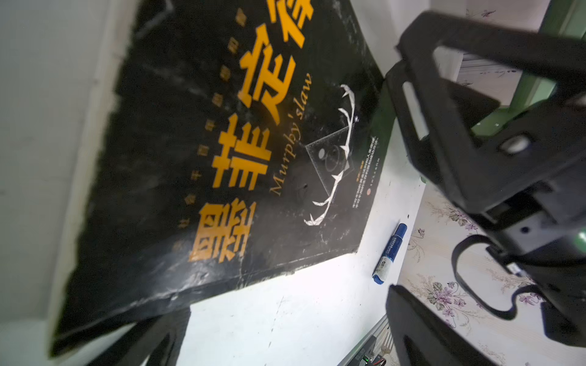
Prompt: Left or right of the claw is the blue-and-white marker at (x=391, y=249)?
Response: Right.

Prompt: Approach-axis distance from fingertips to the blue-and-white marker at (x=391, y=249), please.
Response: About 0.217 m.

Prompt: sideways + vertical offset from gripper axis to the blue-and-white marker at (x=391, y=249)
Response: 0.190 m to the right, then 0.184 m down.

